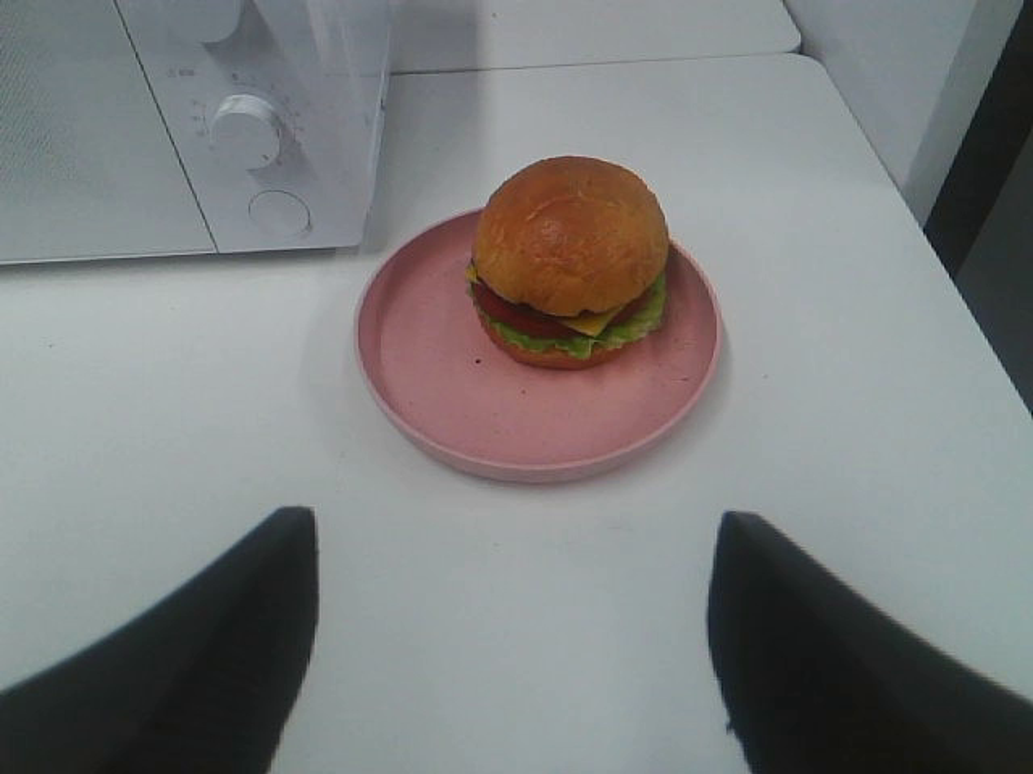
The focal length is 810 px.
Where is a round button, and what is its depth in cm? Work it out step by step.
Location: (278, 213)
Endpoints: (249, 213), (309, 213)
Size in the image = 309 - 249 = 60 px
Actual size ≈ 3.4 cm
Depth = focal length * actual size / size in the image = 810 * 3.4 / 60 = 45.9 cm
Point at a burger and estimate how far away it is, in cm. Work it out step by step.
Location: (572, 242)
Endpoints: (558, 368), (576, 156)
Size in the image = sqrt((576 - 558)^2 + (368 - 156)^2) = 213 px
Actual size ≈ 11.2 cm
Depth = focal length * actual size / size in the image = 810 * 11.2 / 213 = 42.6 cm
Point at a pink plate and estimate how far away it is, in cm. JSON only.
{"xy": [496, 418], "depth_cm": 43.3}
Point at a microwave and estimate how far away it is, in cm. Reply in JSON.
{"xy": [173, 128], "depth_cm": 43.5}
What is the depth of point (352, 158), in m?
0.472
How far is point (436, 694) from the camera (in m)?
0.346
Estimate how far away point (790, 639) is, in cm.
9.4
